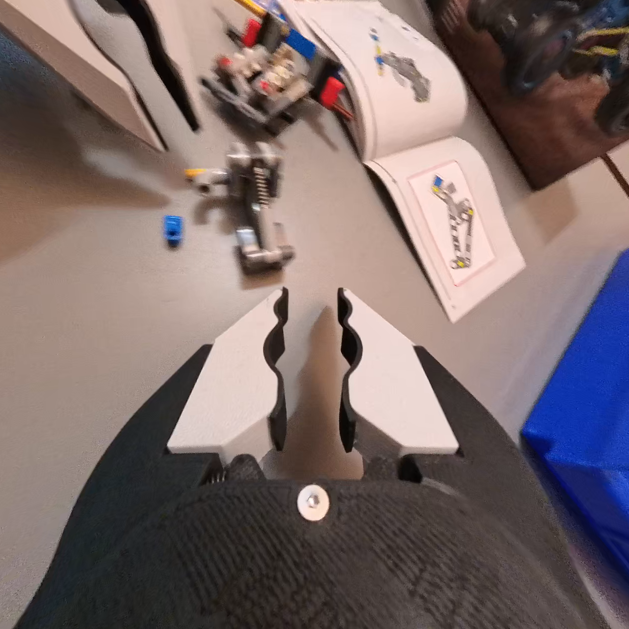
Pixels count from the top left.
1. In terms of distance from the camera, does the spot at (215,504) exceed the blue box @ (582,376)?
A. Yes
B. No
B
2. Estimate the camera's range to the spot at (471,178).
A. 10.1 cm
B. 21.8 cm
B
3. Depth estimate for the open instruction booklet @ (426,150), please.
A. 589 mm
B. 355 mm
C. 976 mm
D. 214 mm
D
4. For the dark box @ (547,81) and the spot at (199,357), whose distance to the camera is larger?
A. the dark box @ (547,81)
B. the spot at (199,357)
A
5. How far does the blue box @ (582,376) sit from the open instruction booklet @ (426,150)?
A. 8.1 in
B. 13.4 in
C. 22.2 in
A
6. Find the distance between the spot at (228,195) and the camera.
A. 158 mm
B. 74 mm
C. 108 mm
A
